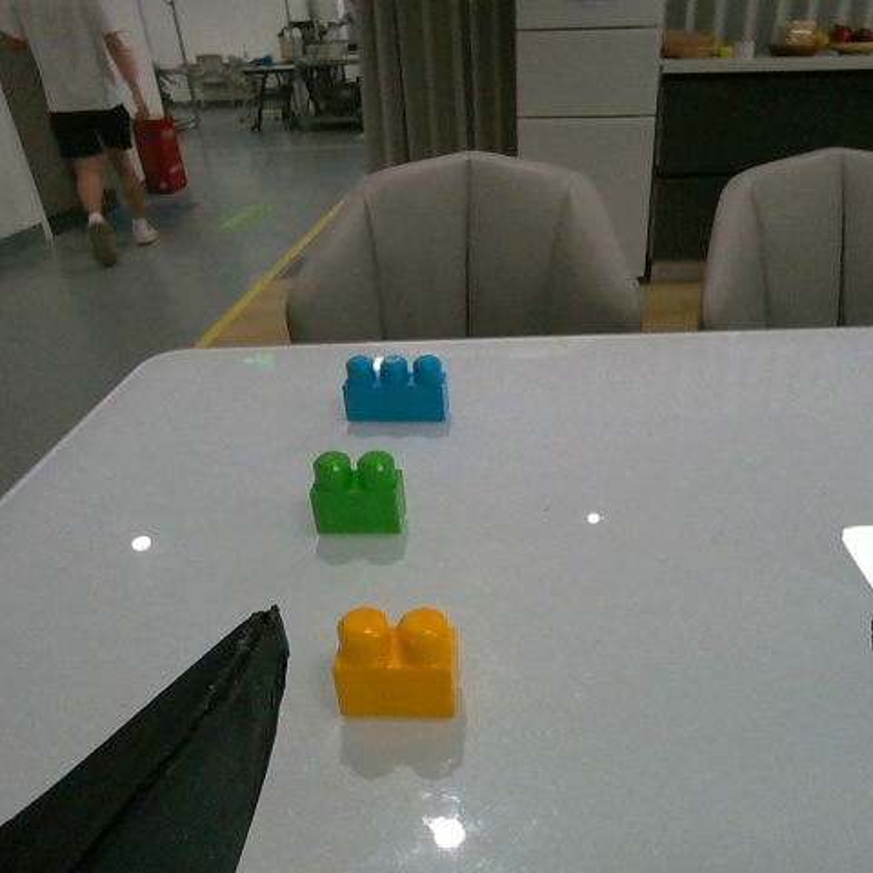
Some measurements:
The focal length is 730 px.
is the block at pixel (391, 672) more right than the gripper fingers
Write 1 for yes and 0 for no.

0

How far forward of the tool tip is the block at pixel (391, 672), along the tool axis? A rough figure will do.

0.20 metres

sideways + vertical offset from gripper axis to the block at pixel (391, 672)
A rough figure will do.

left 0.06 metres, down 0.23 metres

